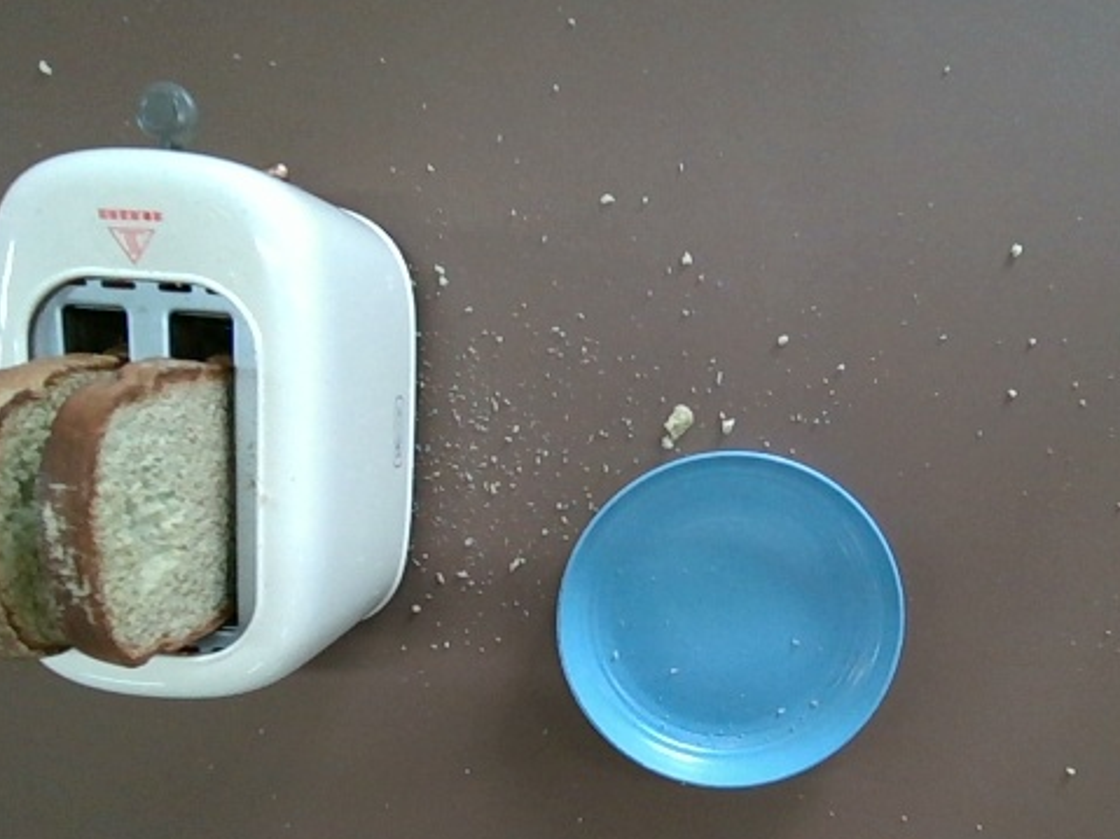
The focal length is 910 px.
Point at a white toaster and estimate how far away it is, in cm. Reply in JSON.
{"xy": [143, 251], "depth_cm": 34.3}
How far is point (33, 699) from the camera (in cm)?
53.5
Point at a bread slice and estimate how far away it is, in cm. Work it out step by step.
Position in the image: (136, 461)
Edge pixels: (135, 363), (135, 664)
Size in pixels = 664 − 363 = 301 px
Real size ≈ 10.6 cm
Depth = focal length × real size ÷ size in pixels = 910 × 10.6 ÷ 301 = 32.0 cm
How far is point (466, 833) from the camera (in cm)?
55.7
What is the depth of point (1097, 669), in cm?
54.7
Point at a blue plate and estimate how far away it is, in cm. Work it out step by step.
Position in the image: (730, 613)
Edge pixels: (560, 619), (903, 619)
Size in pixels = 903 − 560 = 343 px
Real size ≈ 19.4 cm
Depth = focal length × real size ÷ size in pixels = 910 × 19.4 ÷ 343 = 51.5 cm
